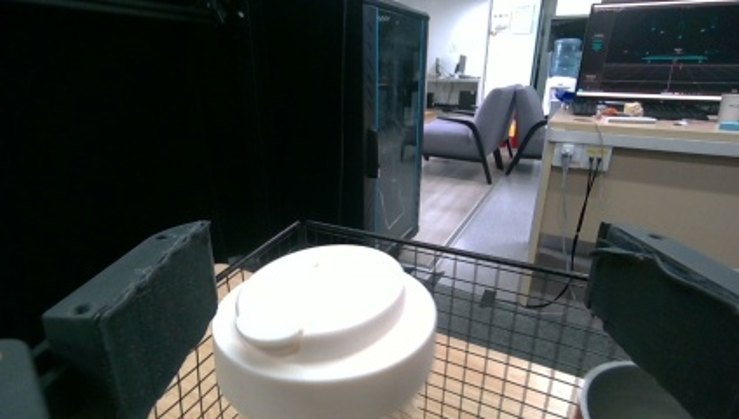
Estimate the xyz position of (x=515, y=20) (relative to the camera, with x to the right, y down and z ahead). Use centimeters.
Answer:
(167.2, -215.8, 430.4)

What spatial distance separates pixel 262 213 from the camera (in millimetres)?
1463

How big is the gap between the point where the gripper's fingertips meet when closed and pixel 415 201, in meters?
1.999

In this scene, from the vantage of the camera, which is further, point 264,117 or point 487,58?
point 487,58

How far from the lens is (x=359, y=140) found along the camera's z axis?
1.337 meters

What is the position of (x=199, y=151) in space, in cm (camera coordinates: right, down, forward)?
(-56.9, -19.5, 127.1)

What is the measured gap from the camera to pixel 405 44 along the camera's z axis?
5.294ft

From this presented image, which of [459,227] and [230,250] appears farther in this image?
[459,227]

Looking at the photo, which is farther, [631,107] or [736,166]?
[631,107]

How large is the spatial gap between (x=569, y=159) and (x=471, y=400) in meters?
1.188

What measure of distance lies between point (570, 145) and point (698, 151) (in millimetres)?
339

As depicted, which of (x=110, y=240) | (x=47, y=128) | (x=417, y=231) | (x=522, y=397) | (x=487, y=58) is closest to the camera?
(x=522, y=397)

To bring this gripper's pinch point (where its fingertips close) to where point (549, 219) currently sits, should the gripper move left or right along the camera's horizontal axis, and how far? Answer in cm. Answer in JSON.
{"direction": "right", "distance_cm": 65.8}

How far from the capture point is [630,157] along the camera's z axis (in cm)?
121.9

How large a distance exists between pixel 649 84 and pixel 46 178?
6.521ft

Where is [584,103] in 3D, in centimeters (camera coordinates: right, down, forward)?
(85.6, -41.7, 149.2)

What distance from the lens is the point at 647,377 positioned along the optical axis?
16.6 cm

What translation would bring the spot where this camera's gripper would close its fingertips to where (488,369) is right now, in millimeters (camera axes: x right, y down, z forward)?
(105, 145, 245)

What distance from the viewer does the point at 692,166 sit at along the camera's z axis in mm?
1152

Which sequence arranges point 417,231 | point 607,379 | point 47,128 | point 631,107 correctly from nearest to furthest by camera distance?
1. point 607,379
2. point 47,128
3. point 631,107
4. point 417,231

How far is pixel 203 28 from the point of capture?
119.0 centimetres

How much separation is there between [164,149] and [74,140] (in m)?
0.242

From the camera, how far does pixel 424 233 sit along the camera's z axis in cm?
219.4

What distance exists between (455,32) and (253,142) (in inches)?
160.17

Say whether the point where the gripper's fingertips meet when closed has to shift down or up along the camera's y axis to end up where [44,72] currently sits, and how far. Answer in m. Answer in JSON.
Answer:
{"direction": "up", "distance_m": 0.323}

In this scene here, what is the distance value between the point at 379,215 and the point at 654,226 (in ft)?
3.252

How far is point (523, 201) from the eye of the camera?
266.5 cm
